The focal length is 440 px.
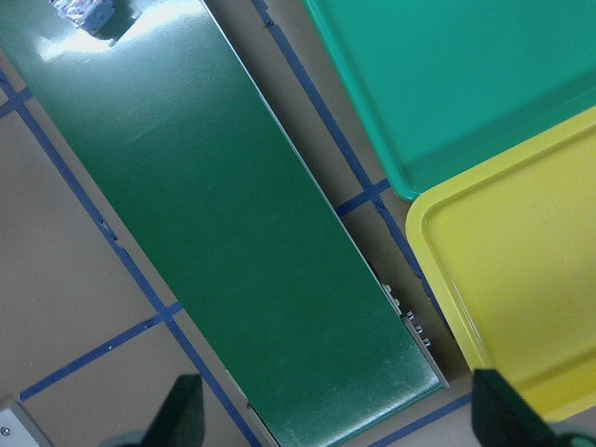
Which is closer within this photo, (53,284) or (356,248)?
(356,248)

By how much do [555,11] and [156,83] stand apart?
1.142 feet

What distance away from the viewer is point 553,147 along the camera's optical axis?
406 millimetres

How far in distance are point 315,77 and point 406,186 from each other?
0.128 metres

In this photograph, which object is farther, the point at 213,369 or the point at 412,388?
the point at 213,369

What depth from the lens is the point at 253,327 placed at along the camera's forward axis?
14.65 inches

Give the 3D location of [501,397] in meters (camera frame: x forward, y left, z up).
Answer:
(0.123, -0.057, -0.049)

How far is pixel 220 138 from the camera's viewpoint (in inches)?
13.62

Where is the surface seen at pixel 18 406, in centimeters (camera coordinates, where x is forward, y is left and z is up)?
(46.8, 29.4, -19.3)

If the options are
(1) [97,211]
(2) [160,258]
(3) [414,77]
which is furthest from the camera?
(1) [97,211]

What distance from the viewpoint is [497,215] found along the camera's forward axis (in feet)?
1.379

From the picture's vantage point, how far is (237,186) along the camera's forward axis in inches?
13.87

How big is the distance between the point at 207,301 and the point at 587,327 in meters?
0.372

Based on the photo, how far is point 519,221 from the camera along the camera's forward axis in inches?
16.57

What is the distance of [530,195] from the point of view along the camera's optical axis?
416 millimetres

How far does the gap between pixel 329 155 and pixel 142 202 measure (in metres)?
0.171

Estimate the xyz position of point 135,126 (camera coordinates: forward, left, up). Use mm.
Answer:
(345, 126, 75)

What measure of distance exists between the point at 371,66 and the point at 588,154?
21.8 centimetres

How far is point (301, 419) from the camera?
38.6cm

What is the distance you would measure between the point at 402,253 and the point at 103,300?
0.984 ft

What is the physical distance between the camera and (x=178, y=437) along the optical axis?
0.117 metres

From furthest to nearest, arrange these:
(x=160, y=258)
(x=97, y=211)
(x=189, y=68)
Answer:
(x=97, y=211)
(x=160, y=258)
(x=189, y=68)
